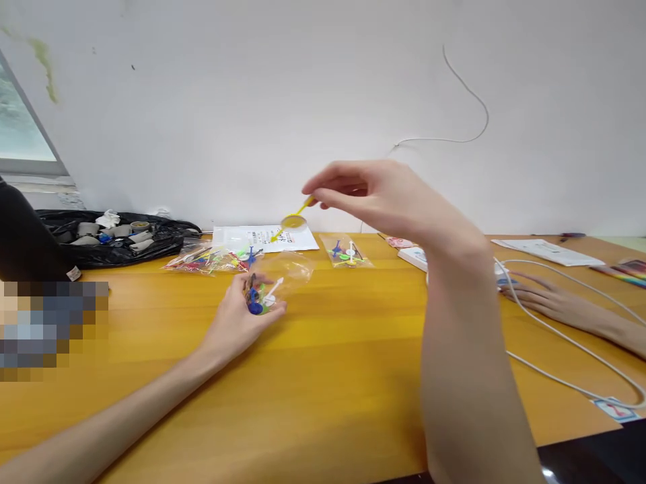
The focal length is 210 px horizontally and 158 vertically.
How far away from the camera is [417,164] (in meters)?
0.621

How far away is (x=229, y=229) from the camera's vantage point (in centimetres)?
58.2

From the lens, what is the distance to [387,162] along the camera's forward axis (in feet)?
0.575

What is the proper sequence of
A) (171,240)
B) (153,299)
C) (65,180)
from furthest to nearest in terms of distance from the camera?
(65,180), (171,240), (153,299)

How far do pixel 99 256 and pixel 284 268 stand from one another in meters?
0.411

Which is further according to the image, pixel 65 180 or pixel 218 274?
pixel 65 180

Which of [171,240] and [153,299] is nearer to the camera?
[153,299]

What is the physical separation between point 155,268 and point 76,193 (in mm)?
367

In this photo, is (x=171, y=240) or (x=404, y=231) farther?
(x=171, y=240)

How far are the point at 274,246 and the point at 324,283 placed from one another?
211mm

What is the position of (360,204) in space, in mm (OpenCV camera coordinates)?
(30, -40, 177)

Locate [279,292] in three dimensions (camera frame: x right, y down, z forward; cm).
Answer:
(-8.2, 12.6, 38.8)

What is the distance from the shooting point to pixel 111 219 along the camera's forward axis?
0.488 m

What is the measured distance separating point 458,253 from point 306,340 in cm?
26.2

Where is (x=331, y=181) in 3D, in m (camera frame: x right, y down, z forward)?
(0.007, -0.080, 0.214)

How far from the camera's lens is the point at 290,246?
0.570 metres

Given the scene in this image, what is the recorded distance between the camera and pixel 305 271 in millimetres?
297

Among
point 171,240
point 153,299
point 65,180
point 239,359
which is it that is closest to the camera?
point 239,359

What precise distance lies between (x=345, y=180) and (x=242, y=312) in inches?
9.40

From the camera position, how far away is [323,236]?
614 millimetres

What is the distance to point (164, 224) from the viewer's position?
0.487 m

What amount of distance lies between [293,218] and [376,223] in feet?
0.291

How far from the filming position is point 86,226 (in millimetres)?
435
